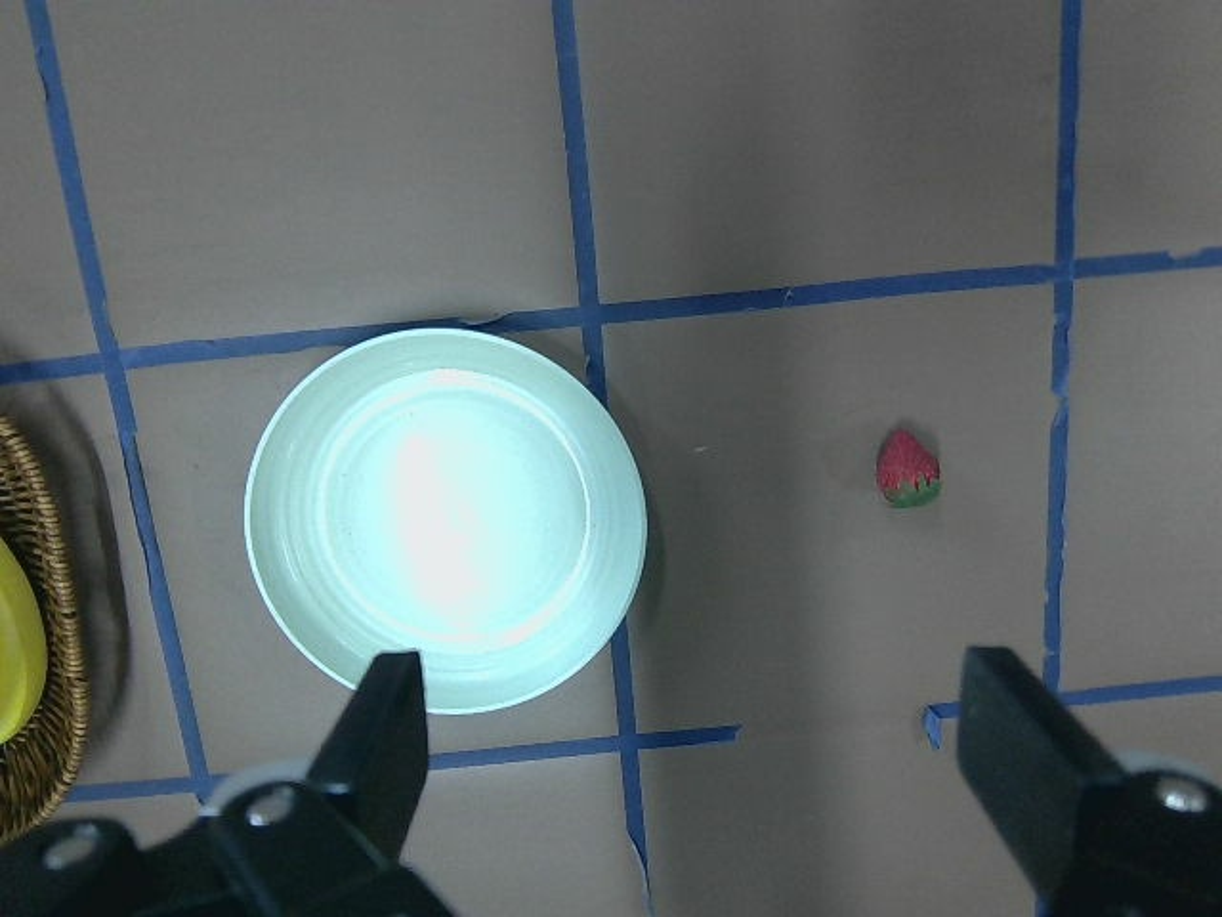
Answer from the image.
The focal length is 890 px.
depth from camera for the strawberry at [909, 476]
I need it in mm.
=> About 445 mm from the camera.
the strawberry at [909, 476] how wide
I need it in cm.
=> Around 3.6 cm across.
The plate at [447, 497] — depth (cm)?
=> About 45.9 cm.
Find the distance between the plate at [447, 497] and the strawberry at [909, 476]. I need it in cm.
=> Close to 23.4 cm.
